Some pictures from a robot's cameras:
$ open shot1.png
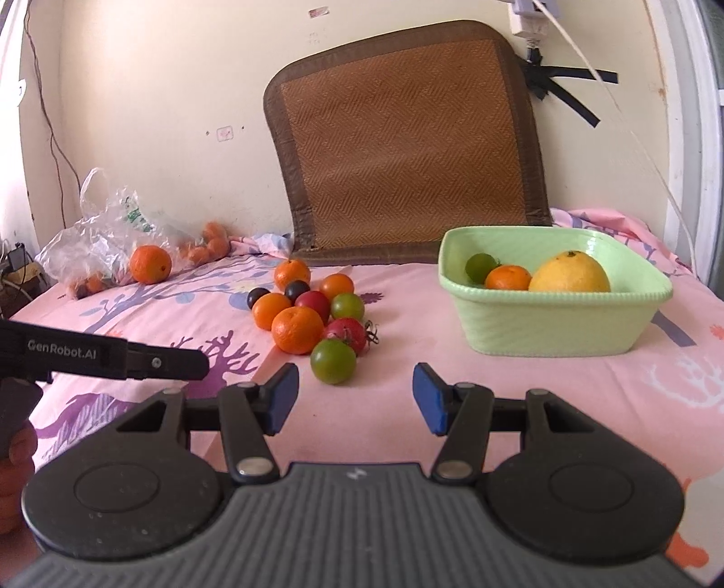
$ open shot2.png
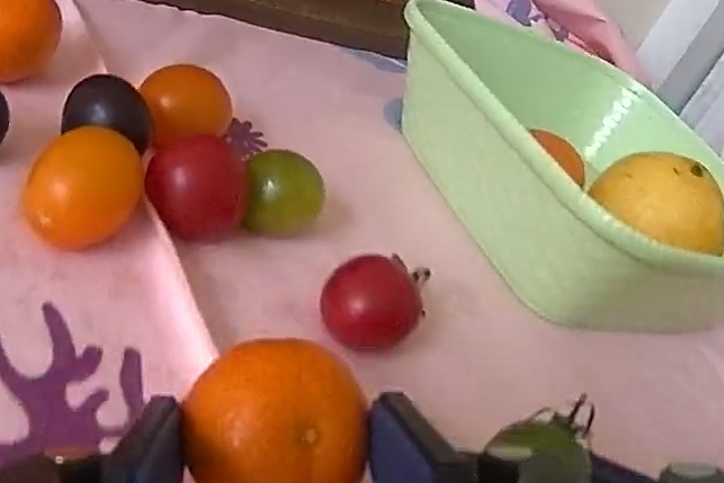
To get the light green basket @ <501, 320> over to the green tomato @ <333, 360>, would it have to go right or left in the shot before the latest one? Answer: left
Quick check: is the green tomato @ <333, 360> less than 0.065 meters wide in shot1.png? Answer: yes
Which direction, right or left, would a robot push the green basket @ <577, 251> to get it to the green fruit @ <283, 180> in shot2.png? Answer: left
